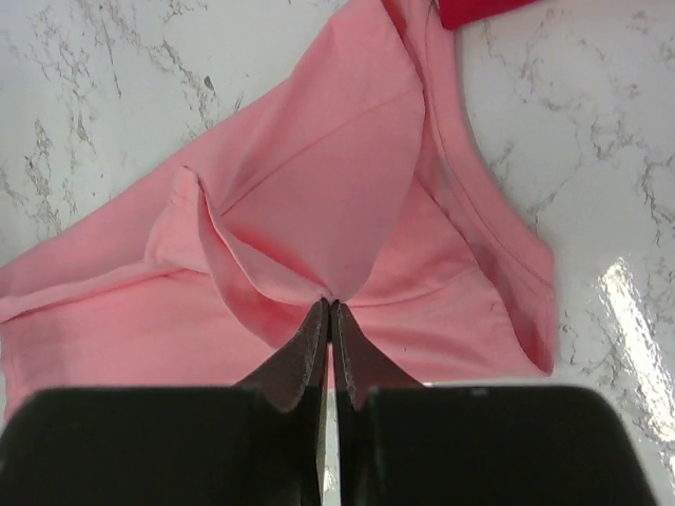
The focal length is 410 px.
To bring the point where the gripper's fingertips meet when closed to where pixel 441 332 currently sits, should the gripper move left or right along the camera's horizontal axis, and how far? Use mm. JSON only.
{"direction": "right", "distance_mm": 62}

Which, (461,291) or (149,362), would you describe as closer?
(461,291)

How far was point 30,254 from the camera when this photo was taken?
473 mm

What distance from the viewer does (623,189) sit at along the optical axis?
0.646 feet

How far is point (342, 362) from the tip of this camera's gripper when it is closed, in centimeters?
5.7

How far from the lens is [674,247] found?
188 millimetres

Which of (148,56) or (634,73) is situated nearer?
(634,73)

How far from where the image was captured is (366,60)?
0.814 ft

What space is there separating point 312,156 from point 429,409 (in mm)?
246

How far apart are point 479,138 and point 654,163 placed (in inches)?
3.23

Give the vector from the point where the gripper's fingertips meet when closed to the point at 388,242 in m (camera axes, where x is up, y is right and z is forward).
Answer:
(0.027, 0.034, 0.101)

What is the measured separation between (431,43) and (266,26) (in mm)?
136

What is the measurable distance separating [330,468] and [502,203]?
0.209m

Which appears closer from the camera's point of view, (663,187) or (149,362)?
(663,187)

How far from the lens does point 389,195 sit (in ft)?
0.793

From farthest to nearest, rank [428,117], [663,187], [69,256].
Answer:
[69,256], [428,117], [663,187]

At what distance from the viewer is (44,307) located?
1.518 feet

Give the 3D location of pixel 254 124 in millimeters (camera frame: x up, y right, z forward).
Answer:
(93, -58, 297)

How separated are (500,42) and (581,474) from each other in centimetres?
24.5

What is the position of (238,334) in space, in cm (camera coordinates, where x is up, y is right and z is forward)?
(-6.3, -7.5, 32.2)

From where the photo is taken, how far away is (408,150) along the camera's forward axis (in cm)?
24.0

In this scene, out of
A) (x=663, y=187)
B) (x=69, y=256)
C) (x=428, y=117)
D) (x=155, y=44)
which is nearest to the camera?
(x=663, y=187)

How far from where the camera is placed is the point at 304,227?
0.821 feet

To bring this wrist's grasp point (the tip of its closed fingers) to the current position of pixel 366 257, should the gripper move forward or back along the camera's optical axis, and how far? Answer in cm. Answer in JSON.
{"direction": "forward", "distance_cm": 7.9}

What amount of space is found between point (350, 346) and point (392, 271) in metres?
0.152

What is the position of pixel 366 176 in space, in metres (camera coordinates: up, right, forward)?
(0.046, 0.019, 0.248)

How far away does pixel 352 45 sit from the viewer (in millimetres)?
250
